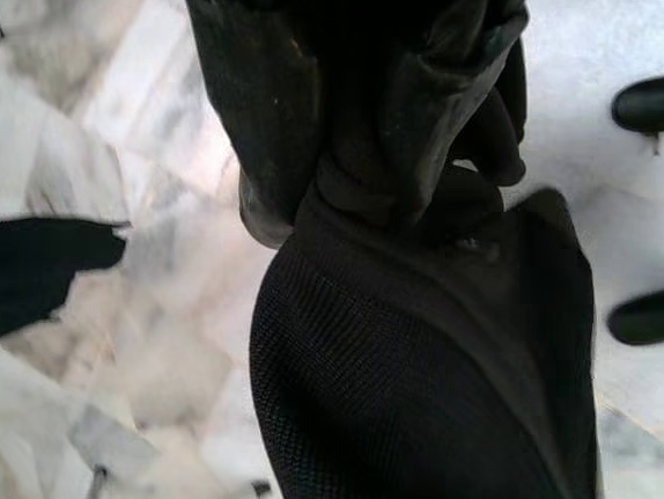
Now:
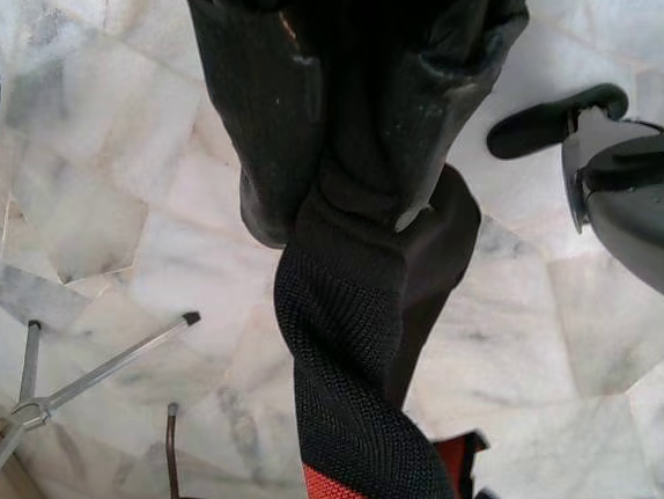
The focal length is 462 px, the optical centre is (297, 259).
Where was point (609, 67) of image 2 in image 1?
out of view
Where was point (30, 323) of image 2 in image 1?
[97, 469]
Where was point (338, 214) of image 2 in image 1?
on the gripper
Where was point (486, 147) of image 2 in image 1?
[607, 330]
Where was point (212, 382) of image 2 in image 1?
out of view
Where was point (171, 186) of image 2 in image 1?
hidden
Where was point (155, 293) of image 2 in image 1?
[226, 454]
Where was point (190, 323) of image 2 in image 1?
[258, 495]
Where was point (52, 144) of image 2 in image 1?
[153, 293]
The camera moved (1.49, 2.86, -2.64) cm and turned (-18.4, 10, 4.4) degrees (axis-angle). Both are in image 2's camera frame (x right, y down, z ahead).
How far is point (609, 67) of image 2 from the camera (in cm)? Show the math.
In image 1: out of view, so can't triangulate
Depth by eye ≈ 63.7 cm
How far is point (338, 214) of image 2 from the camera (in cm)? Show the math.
In image 1: it moves with the camera, so can't triangulate
Depth by eye ≈ 6.9 cm
